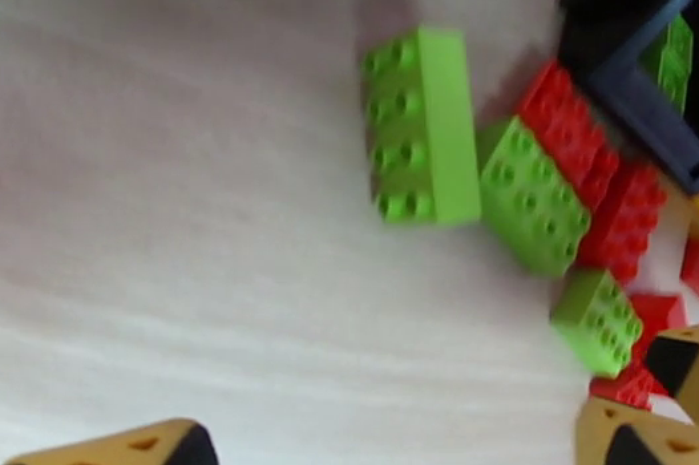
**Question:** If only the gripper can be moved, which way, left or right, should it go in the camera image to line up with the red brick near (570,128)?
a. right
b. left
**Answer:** a

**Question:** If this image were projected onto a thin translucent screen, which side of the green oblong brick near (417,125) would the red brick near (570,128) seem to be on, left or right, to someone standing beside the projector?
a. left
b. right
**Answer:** b

